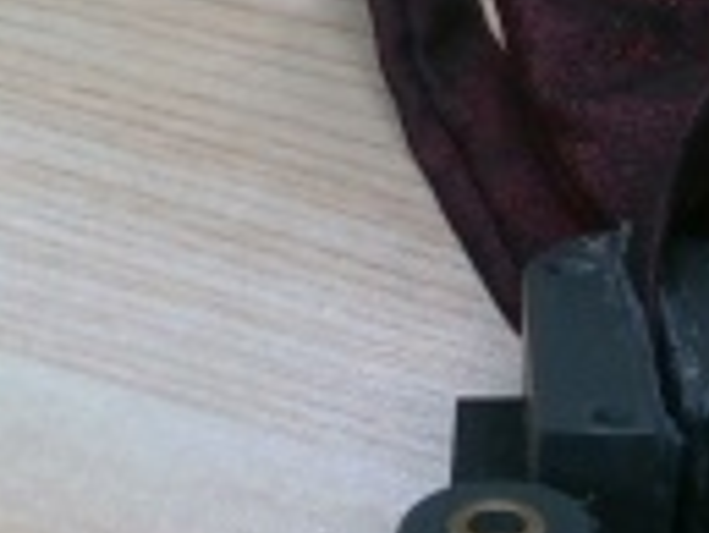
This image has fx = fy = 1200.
Tell me the distance from the viewpoint to the surface at x=442, y=315. Reply in plain English. 4.7 inches.
The surface at x=79, y=107: less than 10 inches from camera? yes
Estimate the distance from the camera to the surface at x=338, y=118. Reply in plain English. It's about 5.2 inches away.
Find the depth of the surface at x=140, y=332. Reply in plain English. 4.9 inches.
